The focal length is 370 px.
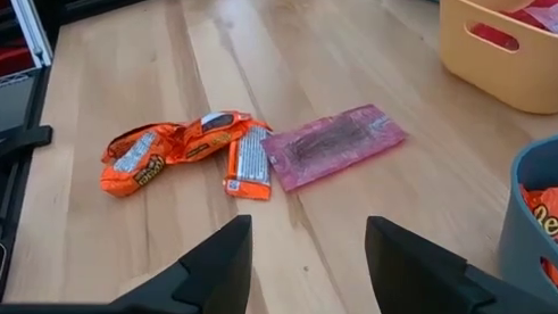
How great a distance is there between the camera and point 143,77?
434 millimetres

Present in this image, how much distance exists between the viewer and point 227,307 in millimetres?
73

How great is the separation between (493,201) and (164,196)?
0.251 metres

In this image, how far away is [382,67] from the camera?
14.74 inches

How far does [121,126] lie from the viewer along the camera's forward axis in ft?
1.248

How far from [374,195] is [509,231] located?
99mm

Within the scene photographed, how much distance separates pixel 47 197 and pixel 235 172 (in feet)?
0.589

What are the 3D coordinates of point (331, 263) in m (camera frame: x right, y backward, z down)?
(0.035, -0.246, 0.071)

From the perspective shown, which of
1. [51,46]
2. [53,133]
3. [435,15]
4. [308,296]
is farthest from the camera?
[51,46]

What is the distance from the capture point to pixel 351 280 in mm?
236

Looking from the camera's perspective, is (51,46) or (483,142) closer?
(483,142)

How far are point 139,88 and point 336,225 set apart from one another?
285 mm

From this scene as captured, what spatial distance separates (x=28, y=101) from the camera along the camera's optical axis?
0.437 meters

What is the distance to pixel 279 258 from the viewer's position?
25.5 cm

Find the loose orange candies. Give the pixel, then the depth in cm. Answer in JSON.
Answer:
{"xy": [190, 151], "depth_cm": 31.4}

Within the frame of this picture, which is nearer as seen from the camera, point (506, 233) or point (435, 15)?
point (506, 233)

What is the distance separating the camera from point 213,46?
456mm

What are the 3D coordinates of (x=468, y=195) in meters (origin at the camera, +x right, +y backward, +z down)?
(0.136, -0.264, 0.027)
